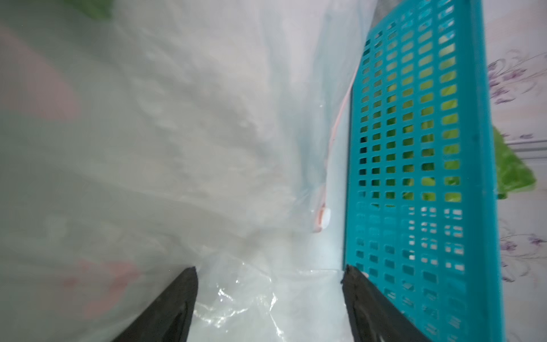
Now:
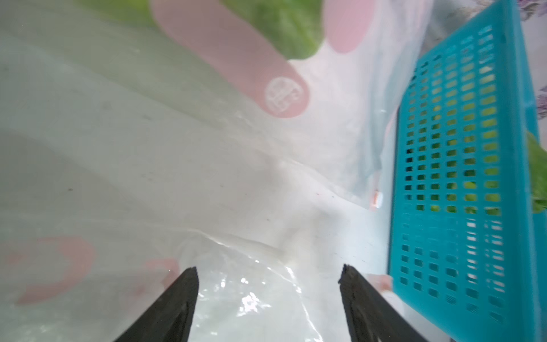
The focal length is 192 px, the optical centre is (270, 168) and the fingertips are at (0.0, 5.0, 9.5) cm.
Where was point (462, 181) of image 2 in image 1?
[419, 176]
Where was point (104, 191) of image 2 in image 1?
out of view
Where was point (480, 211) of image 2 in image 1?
[439, 209]
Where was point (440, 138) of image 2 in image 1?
[396, 124]
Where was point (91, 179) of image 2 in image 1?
out of view
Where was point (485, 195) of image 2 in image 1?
[444, 194]
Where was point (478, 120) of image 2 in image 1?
[437, 101]
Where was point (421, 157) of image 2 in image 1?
[376, 146]
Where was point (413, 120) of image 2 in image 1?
[367, 102]
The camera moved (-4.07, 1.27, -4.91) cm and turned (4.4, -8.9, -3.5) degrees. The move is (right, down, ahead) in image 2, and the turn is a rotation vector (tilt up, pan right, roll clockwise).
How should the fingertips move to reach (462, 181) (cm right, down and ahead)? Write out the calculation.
Match in image 1: (419, 176)
Lens distortion: small
Without the rotation = (419, 176) rotated by (-4.4, 8.9, 3.5) degrees = (474, 205)
Shift in y = 205 - 181 = 24 px
Pixels from centre = 205 - 168 = 37 px
Depth = (focal length · move down - pixels from centre · move ahead) / shift = (192 · 1.27 - 37 · (-4.91)) / 24 = (243.84 - (-181.67)) / 24 = 425.51 / 24 = 17.7 cm
Right of the camera = (x - centre x) · depth / focal length = (462 - 270) · 17.7 / 192 = 17.7 cm
Down from the camera = (y - centre y) · depth / focal length = (181 - 168) · 17.7 / 192 = 1.2 cm
From the fingertips = (right, down, depth) - fingertips = (17.7, 1.2, 17.7) - (0.0, 5.0, 9.5) = (17.7, -3.8, 8.2) cm
Between the fingers? no
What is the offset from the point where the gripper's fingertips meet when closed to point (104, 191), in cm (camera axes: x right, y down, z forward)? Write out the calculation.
Match in image 1: out of view, so can't triangulate
Depth ≈ 9.1 cm
Right of the camera = (x - centre x) · depth / focal length = (104 - 270) · 9.1 / 192 = -7.9 cm
Down from the camera = (y - centre y) · depth / focal length = (191 - 168) · 9.1 / 192 = 1.1 cm
From the fingertips = (right, down, depth) - fingertips = (-7.9, 1.1, 9.1) - (0.0, 5.0, 9.5) = (-7.9, -3.9, -0.4) cm
Between the fingers? no
